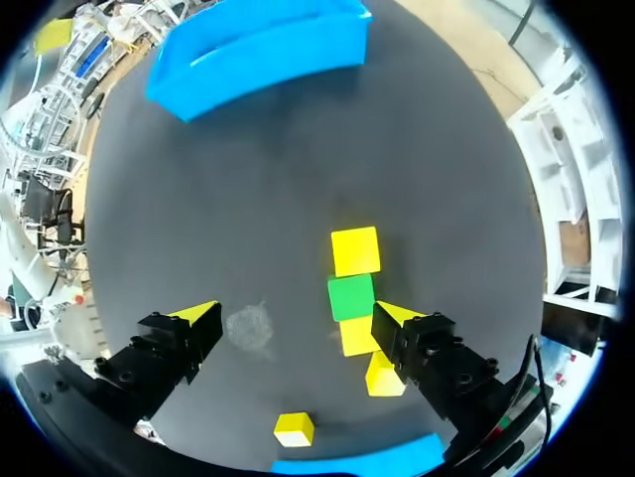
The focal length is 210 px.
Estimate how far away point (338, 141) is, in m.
0.162
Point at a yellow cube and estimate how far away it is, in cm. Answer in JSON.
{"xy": [354, 251], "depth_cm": 12.9}
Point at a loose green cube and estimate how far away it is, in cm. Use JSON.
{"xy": [351, 296], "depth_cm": 12.7}
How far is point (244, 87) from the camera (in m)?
0.174
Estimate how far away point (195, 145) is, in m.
0.187
